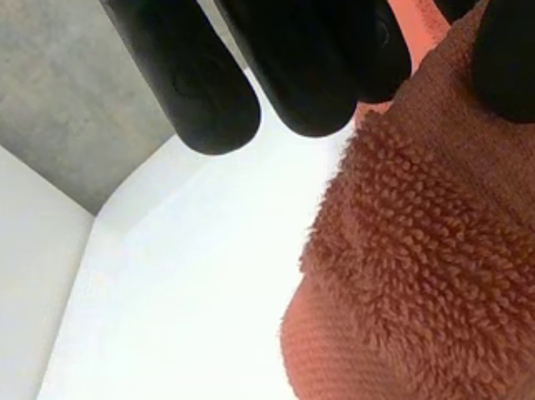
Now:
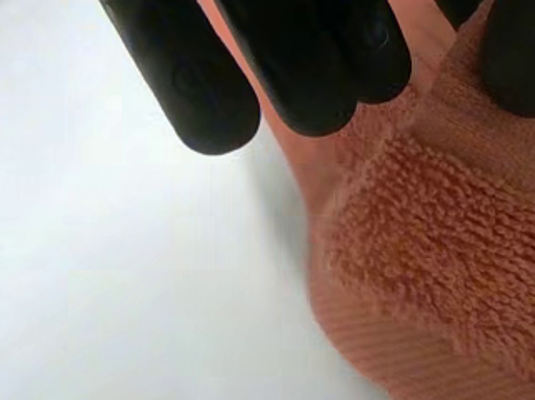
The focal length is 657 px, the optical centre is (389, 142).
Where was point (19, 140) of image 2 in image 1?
out of view
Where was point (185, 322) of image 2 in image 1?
out of view
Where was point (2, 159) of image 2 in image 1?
out of view
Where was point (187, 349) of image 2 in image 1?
out of view
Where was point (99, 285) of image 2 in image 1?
out of view
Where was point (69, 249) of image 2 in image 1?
out of view
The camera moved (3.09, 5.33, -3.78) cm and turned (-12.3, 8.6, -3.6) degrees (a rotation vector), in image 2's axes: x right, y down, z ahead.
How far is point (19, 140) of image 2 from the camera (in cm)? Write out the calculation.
Same point in image 1: out of view, so can't triangulate
Depth by eye: about 33.0 cm
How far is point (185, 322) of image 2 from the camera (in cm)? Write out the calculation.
Same point in image 1: out of view, so can't triangulate
Depth by eye: about 18.5 cm
